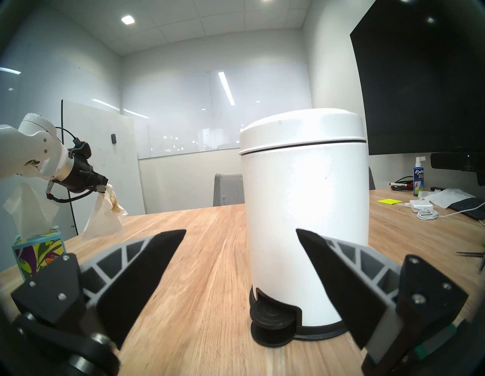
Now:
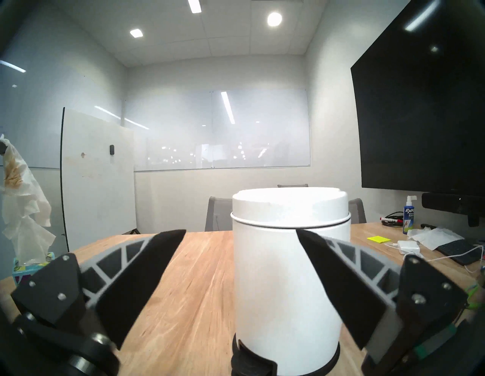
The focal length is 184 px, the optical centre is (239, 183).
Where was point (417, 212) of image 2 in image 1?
[426, 173]
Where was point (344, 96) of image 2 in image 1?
[346, 65]
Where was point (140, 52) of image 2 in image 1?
[133, 39]
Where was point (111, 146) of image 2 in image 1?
[113, 134]
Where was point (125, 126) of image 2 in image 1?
[125, 114]
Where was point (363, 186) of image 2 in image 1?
[370, 153]
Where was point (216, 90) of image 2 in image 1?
[213, 71]
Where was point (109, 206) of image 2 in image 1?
[116, 195]
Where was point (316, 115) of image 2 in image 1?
[318, 88]
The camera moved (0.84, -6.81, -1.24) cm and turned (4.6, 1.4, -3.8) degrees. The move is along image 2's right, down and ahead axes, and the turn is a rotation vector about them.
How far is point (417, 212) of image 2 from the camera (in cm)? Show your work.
Same point in image 1: (426, 173)
Lens distortion: too large to triangulate
Estimated depth ≈ 87.7 cm
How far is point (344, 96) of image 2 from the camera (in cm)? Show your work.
Same point in image 1: (346, 65)
Lens distortion: too large to triangulate
Estimated depth ≈ 169.7 cm
